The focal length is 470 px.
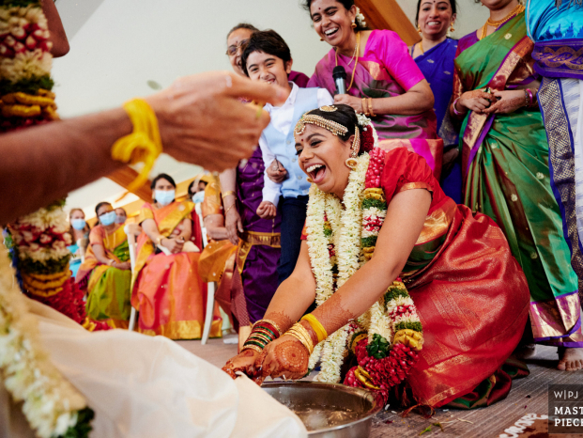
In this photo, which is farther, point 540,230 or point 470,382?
point 540,230

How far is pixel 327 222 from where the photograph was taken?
215cm

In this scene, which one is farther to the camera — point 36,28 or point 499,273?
point 499,273

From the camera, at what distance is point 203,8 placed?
205 inches

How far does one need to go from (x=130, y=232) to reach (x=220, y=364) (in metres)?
2.69

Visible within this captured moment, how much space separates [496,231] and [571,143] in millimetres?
527

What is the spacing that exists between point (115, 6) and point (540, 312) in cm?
496

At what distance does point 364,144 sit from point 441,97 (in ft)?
4.17

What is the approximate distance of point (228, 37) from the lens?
3.28 metres

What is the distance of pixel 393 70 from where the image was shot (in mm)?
2663

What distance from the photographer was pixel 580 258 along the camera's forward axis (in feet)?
6.83

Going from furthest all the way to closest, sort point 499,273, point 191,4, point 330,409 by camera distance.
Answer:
point 191,4 > point 499,273 > point 330,409

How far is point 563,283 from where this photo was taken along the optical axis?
2.38 meters

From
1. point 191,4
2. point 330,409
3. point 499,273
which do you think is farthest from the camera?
point 191,4

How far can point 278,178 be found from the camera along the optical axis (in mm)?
2818

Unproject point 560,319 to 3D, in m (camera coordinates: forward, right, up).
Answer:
(2.36, 1.36, -0.50)

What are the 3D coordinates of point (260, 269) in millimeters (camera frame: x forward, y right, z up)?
(3153, -210, -339)

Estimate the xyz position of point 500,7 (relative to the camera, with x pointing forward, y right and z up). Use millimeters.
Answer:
(2788, 1246, 1260)

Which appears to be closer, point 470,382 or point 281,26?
point 470,382

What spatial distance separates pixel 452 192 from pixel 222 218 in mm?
2378

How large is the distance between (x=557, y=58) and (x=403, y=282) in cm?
129

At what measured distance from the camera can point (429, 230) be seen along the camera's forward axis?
76.9 inches

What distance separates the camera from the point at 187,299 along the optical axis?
4686 millimetres
